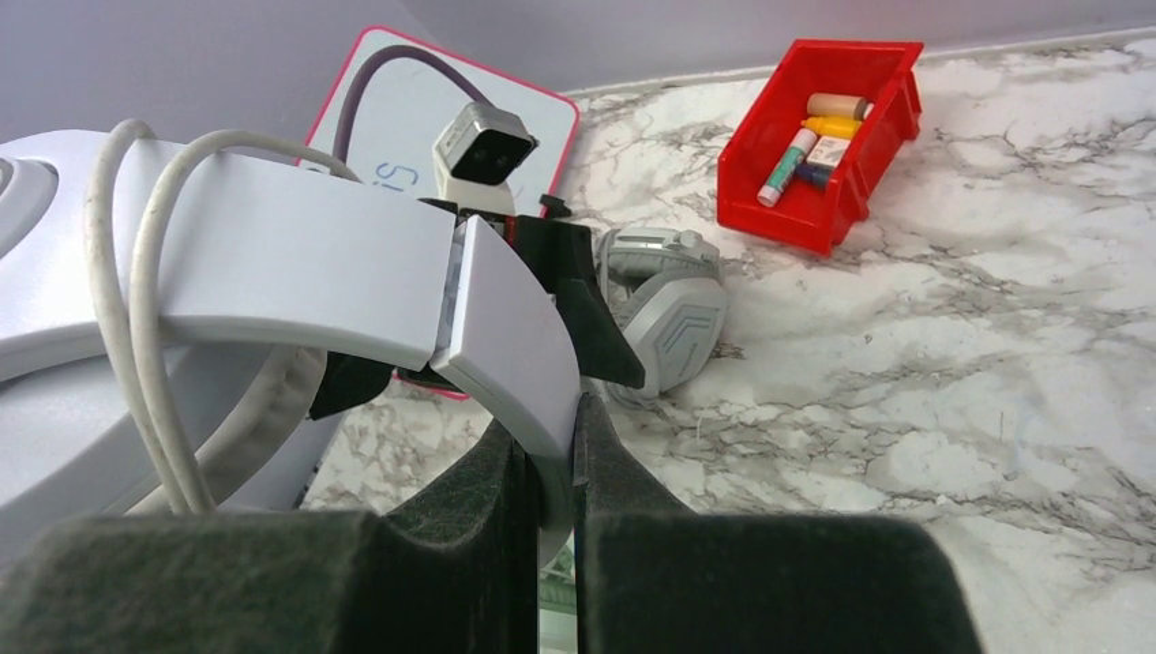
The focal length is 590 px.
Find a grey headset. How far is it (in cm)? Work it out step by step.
Location: (656, 259)
Endpoints: (660, 227), (669, 388)
Size in the image = √((669 − 660)² + (388 − 227)²) = 161 px
True size ≈ 14.4 cm
Depth = focal length × true size / size in the image = 590 × 14.4 / 161 = 52.8 cm
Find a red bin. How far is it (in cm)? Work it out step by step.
Location: (860, 68)
Endpoints: (762, 236), (880, 42)
Size in the image = √((880 − 762)² + (236 − 42)²) = 227 px
True size ≈ 18.8 cm
Depth = focal length × true size / size in the image = 590 × 18.8 / 227 = 48.9 cm
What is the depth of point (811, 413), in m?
0.48
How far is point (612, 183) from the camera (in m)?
0.74
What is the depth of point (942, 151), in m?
0.51
